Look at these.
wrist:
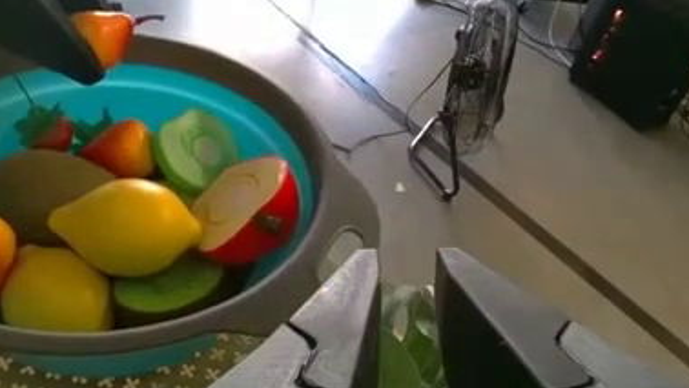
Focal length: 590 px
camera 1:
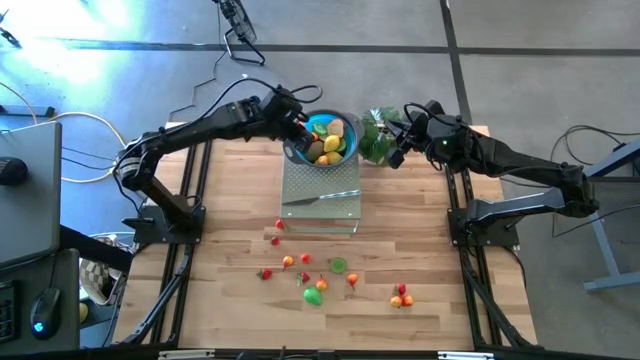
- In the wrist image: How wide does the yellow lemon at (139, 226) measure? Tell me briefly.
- The yellow lemon at (139, 226) has a width of 4.7 cm.
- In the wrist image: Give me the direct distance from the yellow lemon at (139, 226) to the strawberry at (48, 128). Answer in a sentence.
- The segment joining the yellow lemon at (139, 226) and the strawberry at (48, 128) has a length of 9.7 cm.
